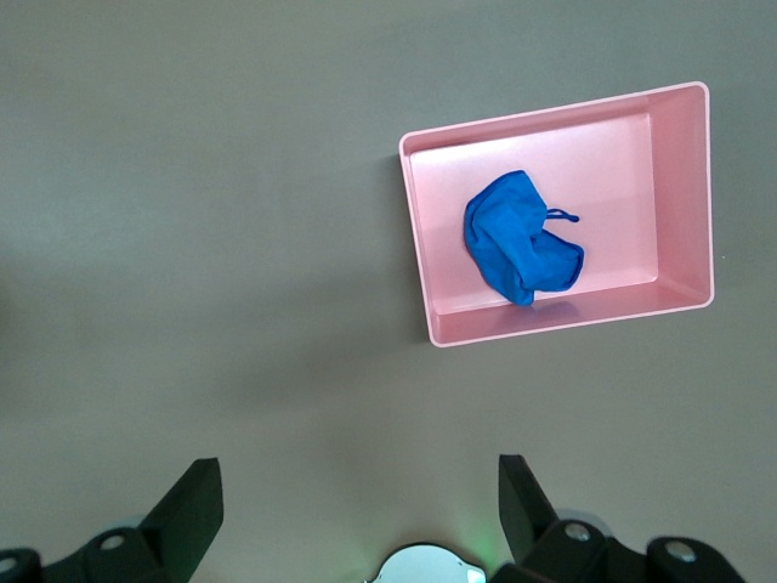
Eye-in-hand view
What is the fingertip distance to the cloth seen at column 522, row 260 in centimetres? Reply in plain English. -> Straight-line range from the fingertips to the cloth seen at column 522, row 260: 42.7 centimeters.
